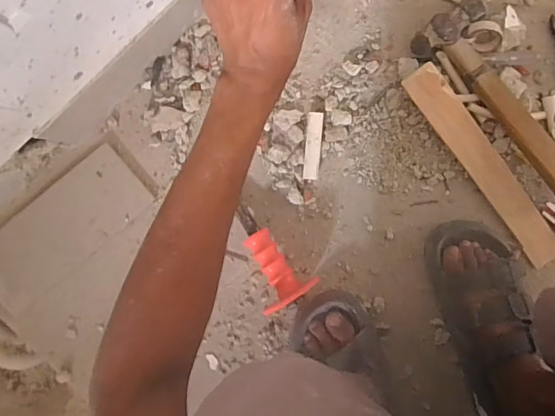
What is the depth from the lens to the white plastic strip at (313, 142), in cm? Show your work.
Edges: (315, 111), (310, 181)
Actual size parallel to the image plane: about 9.1 cm
Apparent size = sqrt((315 - 310)^2 + (181 - 111)^2) = 70 px
Focal length: about 450 px
Depth = focal length * actual size / apparent size = 450 * 9.1 / 70 = 58.5 cm
